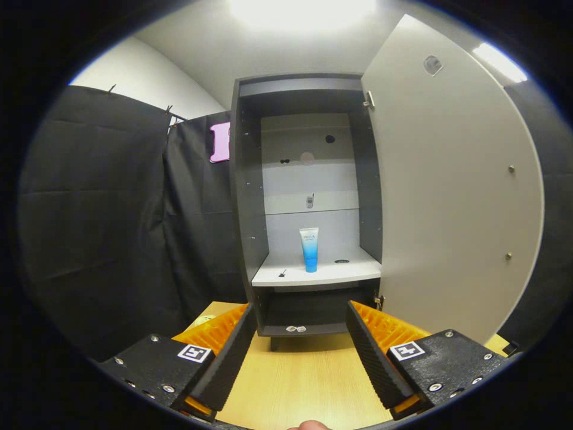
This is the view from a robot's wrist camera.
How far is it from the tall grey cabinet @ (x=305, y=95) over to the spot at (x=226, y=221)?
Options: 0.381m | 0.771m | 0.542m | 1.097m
0.771m
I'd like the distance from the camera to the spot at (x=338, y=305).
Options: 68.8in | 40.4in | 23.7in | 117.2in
23.7in
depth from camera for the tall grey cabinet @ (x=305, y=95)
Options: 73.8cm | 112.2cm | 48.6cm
48.6cm
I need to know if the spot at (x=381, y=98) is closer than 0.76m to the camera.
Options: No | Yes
Yes
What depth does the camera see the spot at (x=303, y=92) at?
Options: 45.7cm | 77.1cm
45.7cm
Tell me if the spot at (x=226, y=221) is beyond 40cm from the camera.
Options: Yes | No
Yes
